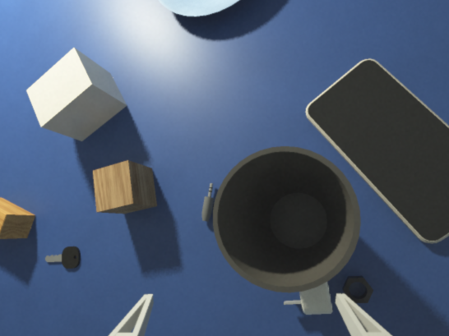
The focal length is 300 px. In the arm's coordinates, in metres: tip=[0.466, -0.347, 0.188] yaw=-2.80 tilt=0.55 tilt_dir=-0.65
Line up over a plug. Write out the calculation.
Plug: pixel (315, 300)
Where the gripper would land: (282, 263)
Error right in the picture ≈ 0.027 m
Error up in the picture ≈ -0.025 m
Picture right, in the arm's axes = (cos(yaw), sin(yaw)) = (cos(-2.80), sin(-2.80)) = (-0.942, -0.335)
Picture up, in the arm's axes = (-sin(yaw), cos(yaw)) = (0.335, -0.942)
Move = error right × picture right + error up × picture up = 0.027 × (-0.942, -0.335) + (-0.025) × (0.335, -0.942) = (-0.034, 0.015) m
Goal = tip + move = (0.466, -0.347) + (-0.034, 0.015) = (0.432, -0.332) m
Length of the move = √((-0.034)² + 0.015²) = 0.037 m
Lined up already (within 0.02 m)? 0.037 ≥ 0.02, so no
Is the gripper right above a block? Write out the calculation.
Block: pixel (76, 96)
Where the gripper would land: (282, 263)
Error right in the picture ≈ -0.192 m
Error up in the picture ≈ 0.164 m
Picture right, in the arm's axes = (cos(yaw), sin(yaw)) = (cos(-2.80), sin(-2.80)) = (-0.942, -0.335)
Picture up, in the arm's axes = (-sin(yaw), cos(yaw)) = (0.335, -0.942)
Move = error right × picture right + error up × picture up = -0.192 × (-0.942, -0.335) + 0.164 × (0.335, -0.942) = (0.236, -0.090) m
Goal = tip + move = (0.466, -0.347) + (0.236, -0.090) = (0.702, -0.437) m
Length of the move = √(0.236² + (-0.090)²) = 0.253 m
Lined up (within 0.02 m)? 0.253 ≥ 0.02, so no
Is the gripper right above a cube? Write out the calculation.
Cube: pixel (124, 188)
Where the gripper would land: (282, 263)
Error right in the picture ≈ -0.140 m
Error up in the picture ≈ 0.070 m
Picture right, in the arm's axes = (cos(yaw), sin(yaw)) = (cos(-2.80), sin(-2.80)) = (-0.942, -0.335)
Picture up, in the arm's axes = (-sin(yaw), cos(yaw)) = (0.335, -0.942)
Move = error right × picture right + error up × picture up = -0.140 × (-0.942, -0.335) + 0.070 × (0.335, -0.942) = (0.155, -0.019) m
Goal = tip + move = (0.466, -0.347) + (0.155, -0.019) = (0.621, -0.366) m
Length of the move = √(0.155² + (-0.019)²) = 0.156 m
Lined up (within 0.02 m)? 0.156 ≥ 0.02, so no
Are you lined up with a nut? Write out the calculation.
Nut: pixel (359, 298)
Where the gripper would land: (282, 263)
Error right in the picture ≈ 0.061 m
Error up in the picture ≈ -0.024 m
Picture right, in the arm's axes = (cos(yaw), sin(yaw)) = (cos(-2.80), sin(-2.80)) = (-0.942, -0.335)
Picture up, in the arm's axes = (-sin(yaw), cos(yaw)) = (0.335, -0.942)
Move = error right × picture right + error up × picture up = 0.061 × (-0.942, -0.335) + (-0.024) × (0.335, -0.942) = (-0.066, 0.002) m
Goal = tip + move = (0.466, -0.347) + (-0.066, 0.002) = (0.400, -0.345) m
Length of the move = √((-0.066)² + 0.002²) = 0.066 m
Lined up (within 0.02 m)? 0.066 ≥ 0.02, so no
